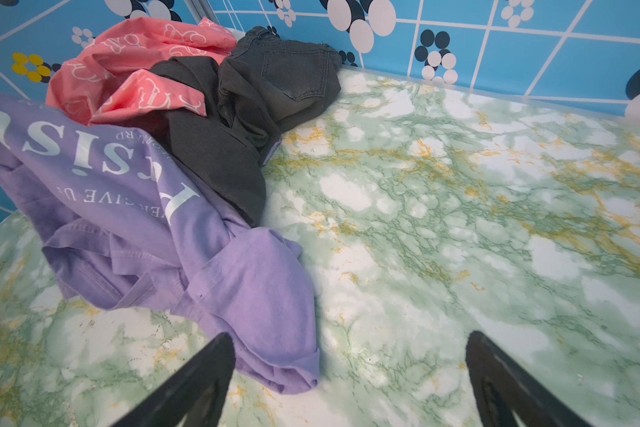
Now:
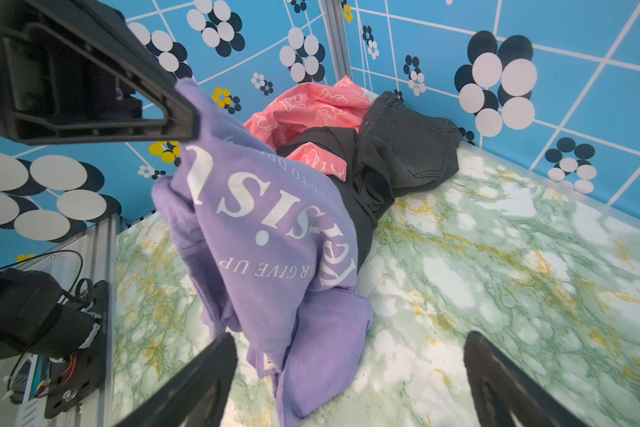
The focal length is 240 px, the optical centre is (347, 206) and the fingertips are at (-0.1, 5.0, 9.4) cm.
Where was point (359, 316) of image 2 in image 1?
[265, 247]
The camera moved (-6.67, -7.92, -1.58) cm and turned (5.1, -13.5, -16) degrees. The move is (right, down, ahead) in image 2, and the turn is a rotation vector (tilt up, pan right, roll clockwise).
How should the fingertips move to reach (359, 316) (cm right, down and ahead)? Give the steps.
Same point in image 1: (265, 247)
Lens distortion: small
Without the rotation = (265, 247) rotated by (-5.1, 13.5, 16) degrees = (313, 251)
Disparity in y = 251 - 316 = -65 px
Pixels from centre = 251 - 206 = 45 px
Depth = (focal length · move down - pixels from centre · move ahead) / disparity = (240 · (-7.92) - 45 · (-1.58)) / (-65) = (-1900.8 - (-71.1)) / (-65) = -1829.7 / (-65) = 28.1 cm
Right of the camera ≈ 1.3 cm
Down from the camera ≈ 12.1 cm
Offset = (right, down, depth) - fingertips = (1.3, 12.1, 28.1) - (-0.1, 5.0, 9.4) = (1.4, 7.1, 18.7) cm
Is that point where the fingertips would close? no
